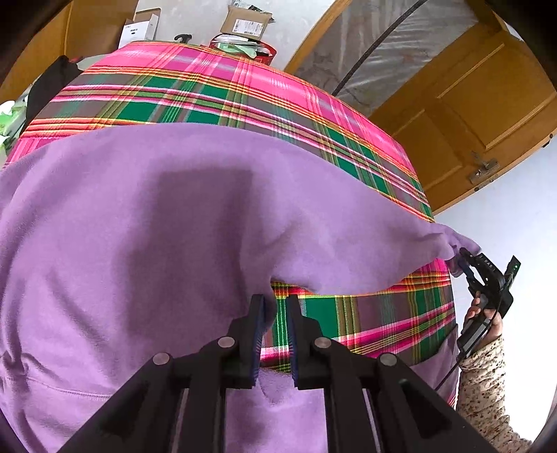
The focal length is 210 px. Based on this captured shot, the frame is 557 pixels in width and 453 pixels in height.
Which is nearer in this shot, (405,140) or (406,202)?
(406,202)

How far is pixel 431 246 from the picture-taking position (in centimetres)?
28.4

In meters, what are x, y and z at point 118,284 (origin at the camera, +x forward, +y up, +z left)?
(0.108, -0.026, 0.101)

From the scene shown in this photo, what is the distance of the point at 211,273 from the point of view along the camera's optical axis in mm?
139

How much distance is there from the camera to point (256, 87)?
26.7 cm

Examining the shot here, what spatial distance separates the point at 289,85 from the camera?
0.320 meters

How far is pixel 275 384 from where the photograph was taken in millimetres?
121

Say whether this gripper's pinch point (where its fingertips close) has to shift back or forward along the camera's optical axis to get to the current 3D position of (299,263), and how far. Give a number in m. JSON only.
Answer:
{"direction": "forward", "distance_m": 0.033}

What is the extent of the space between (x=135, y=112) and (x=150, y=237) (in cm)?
15.0

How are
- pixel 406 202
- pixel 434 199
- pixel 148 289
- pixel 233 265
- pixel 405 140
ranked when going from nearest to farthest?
pixel 148 289, pixel 233 265, pixel 406 202, pixel 434 199, pixel 405 140

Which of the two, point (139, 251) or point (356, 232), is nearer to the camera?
point (139, 251)

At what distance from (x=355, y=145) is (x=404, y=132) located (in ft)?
3.677

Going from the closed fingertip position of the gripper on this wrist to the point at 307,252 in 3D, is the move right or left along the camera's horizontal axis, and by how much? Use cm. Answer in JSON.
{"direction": "right", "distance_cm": 2.5}

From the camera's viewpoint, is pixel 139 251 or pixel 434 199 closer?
pixel 139 251

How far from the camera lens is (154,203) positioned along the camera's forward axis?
0.450ft

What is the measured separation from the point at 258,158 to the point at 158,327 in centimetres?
16.1

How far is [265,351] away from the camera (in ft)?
0.466

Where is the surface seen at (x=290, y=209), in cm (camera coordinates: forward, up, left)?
(18.3, 3.1, -1.3)

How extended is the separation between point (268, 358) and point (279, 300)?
46mm

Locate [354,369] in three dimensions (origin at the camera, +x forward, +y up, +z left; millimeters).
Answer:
(62, -43, -27)

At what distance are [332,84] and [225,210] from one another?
1.595 metres

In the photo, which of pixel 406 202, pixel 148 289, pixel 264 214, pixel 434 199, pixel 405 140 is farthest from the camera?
pixel 405 140

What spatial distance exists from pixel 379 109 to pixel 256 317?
1.827 meters

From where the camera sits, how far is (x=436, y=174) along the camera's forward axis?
32.05 inches

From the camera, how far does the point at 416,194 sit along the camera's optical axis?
0.405 metres

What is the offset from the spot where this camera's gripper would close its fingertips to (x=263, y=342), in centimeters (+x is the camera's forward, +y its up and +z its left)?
(1.4, -3.6, 0.9)

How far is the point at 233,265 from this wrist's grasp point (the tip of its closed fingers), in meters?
0.040
